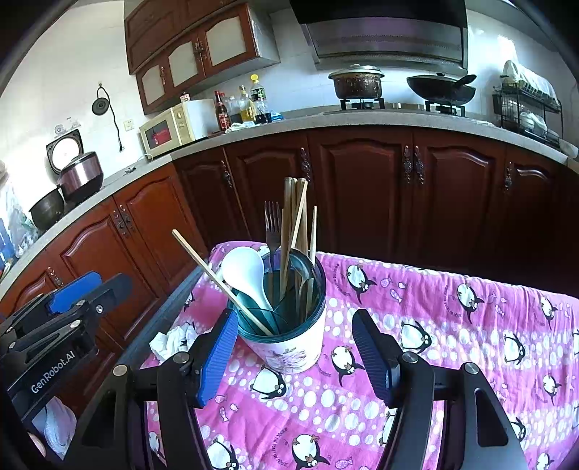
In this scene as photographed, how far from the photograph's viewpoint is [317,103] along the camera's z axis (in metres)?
1.117

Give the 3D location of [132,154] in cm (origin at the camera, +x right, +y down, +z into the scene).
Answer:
(-117.7, -75.8, 121.5)

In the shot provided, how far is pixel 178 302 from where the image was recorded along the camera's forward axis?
1.213 meters

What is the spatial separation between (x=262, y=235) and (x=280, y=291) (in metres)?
0.908

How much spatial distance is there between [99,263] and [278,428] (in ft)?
3.387

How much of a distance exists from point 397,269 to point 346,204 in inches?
23.92

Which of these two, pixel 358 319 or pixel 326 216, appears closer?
pixel 358 319

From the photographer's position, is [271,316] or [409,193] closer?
[271,316]

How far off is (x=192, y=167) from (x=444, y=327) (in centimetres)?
124.3

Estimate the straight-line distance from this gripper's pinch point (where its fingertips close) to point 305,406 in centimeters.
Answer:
19.7

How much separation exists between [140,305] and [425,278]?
1252 mm

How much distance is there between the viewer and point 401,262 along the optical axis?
0.958 m

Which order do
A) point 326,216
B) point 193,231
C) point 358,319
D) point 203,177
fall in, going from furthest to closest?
point 193,231 > point 203,177 > point 326,216 > point 358,319

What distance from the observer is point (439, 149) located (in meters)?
0.598

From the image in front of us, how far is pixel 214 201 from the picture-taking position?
1.146 metres

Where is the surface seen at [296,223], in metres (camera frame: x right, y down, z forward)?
(0.006, -0.038, 0.258)

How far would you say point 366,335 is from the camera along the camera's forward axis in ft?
0.310

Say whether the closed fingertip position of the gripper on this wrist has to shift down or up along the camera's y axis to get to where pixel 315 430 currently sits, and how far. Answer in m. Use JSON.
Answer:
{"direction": "down", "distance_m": 0.179}

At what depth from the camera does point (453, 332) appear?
0.867 ft

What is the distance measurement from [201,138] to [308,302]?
138.1 cm

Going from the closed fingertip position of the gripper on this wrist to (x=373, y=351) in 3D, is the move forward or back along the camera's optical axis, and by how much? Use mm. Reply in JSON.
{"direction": "back", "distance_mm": 46}

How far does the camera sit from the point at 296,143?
0.801 metres

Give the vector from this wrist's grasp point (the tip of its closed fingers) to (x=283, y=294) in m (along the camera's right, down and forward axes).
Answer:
(-0.013, 0.014, 0.165)

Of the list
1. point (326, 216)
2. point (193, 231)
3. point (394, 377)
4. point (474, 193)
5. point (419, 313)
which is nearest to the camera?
point (394, 377)

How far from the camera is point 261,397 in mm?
263

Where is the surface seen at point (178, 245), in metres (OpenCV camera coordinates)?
(-0.672, -0.070, 1.208)

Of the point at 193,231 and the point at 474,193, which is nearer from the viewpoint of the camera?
the point at 474,193
